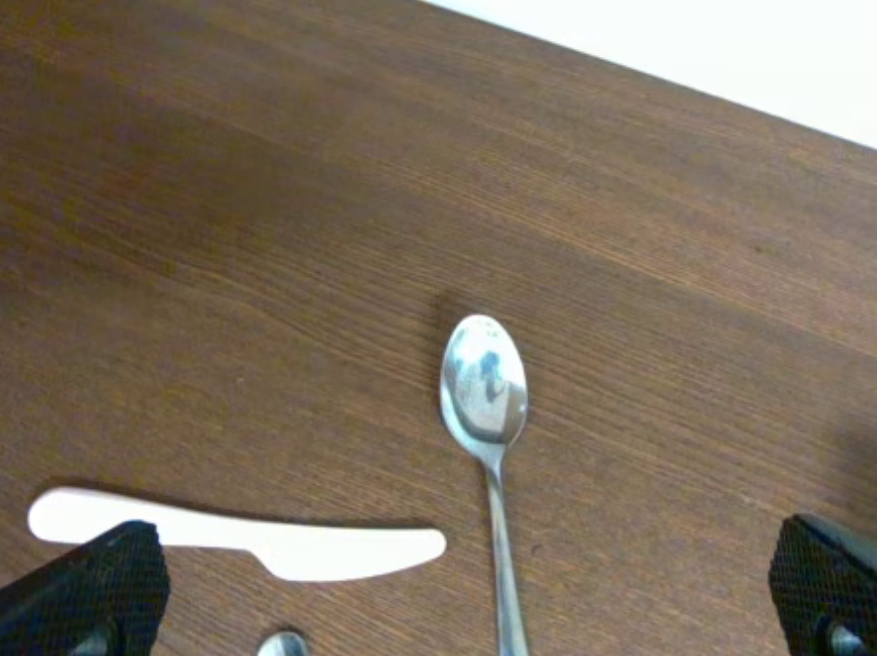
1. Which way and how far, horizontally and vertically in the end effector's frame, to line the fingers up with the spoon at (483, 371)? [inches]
Right 0.2 inches / down 3.0 inches.
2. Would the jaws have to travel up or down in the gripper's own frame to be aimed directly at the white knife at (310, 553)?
Down.
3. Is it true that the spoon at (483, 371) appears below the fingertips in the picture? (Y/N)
N.
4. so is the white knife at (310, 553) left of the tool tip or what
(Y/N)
Y.
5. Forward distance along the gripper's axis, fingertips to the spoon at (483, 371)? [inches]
7.3 inches.
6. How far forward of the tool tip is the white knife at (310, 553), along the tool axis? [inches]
5.3 inches.
